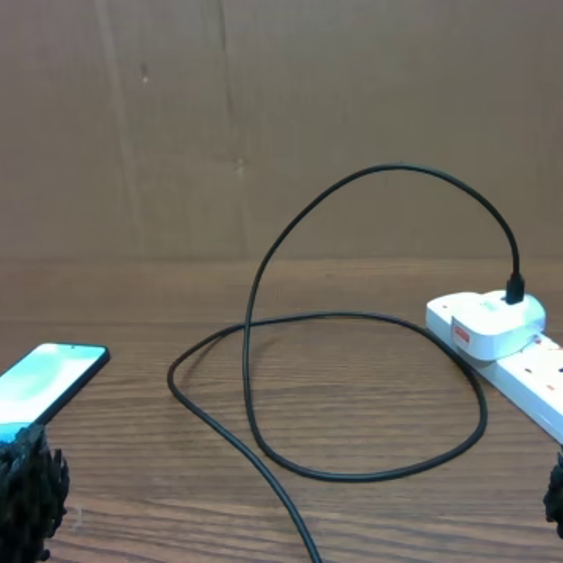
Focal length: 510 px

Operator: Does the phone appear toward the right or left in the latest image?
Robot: Left.
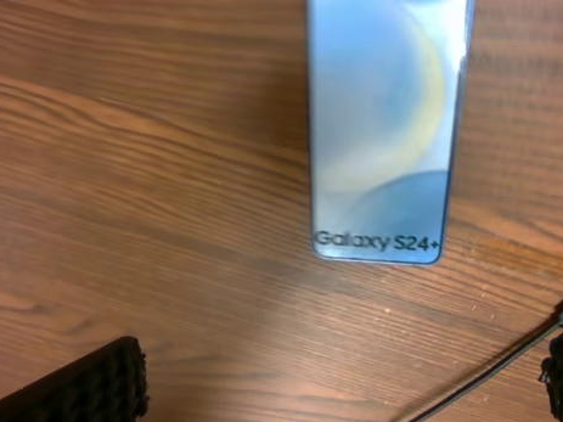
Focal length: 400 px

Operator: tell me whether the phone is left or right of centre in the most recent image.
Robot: Right.
